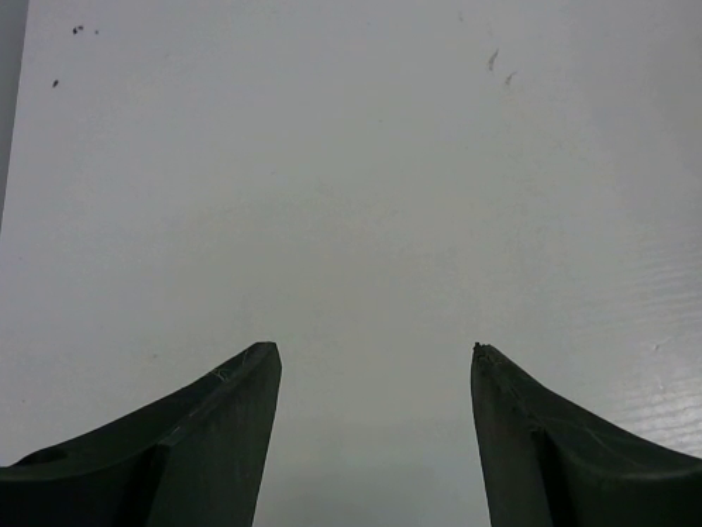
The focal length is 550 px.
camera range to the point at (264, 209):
13.1 in.
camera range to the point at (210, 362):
12.2 in.
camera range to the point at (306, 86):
13.9 in.
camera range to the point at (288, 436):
11.0 in.
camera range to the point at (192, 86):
15.3 in.
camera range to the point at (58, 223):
15.1 in.
